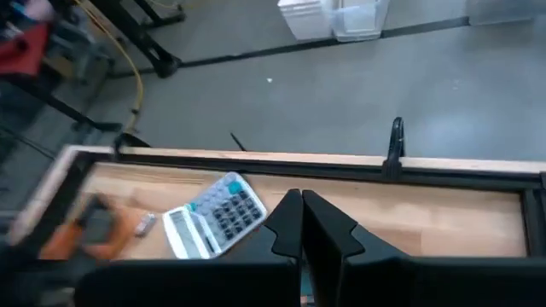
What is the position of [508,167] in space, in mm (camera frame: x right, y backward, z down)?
(279, -333, 16)

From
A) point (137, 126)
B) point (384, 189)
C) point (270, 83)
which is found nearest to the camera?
point (384, 189)

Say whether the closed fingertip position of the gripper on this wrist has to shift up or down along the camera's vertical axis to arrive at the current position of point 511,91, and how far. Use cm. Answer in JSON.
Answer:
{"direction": "up", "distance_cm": 30.8}

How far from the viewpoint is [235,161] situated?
20.00 inches

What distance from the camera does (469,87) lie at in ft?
4.436

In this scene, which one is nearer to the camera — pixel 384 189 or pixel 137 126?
pixel 384 189

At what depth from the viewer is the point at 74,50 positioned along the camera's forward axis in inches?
121.84

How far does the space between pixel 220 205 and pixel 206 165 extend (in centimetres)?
10.5

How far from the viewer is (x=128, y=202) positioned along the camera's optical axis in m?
0.589

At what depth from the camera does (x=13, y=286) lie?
0.240 m

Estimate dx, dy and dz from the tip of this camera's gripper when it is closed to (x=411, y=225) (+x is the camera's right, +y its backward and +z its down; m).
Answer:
(0.161, -0.245, 0.073)

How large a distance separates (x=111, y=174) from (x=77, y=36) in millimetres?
3280

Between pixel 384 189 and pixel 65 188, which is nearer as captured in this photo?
pixel 384 189

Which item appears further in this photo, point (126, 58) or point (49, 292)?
point (126, 58)

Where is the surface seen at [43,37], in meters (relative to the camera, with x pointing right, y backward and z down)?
(-1.571, -1.842, -0.783)

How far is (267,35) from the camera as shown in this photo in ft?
7.433

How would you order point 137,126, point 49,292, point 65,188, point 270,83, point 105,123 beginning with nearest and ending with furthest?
point 49,292 → point 65,188 → point 270,83 → point 137,126 → point 105,123

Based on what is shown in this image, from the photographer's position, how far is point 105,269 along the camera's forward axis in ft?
0.114

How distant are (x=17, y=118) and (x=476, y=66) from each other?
4.097 m

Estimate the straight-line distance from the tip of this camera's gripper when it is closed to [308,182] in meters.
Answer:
0.337

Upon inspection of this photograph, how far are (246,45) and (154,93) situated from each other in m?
0.947

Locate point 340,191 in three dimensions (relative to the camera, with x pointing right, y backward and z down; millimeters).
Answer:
(94, -414, 55)

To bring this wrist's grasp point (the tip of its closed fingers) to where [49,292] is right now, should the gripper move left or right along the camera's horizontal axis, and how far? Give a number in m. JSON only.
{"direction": "left", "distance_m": 0.213}

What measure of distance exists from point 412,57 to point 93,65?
11.277 feet

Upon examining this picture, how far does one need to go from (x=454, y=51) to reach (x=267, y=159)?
1505mm

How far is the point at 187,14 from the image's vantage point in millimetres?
3053

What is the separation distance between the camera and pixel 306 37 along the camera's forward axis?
200.2 centimetres
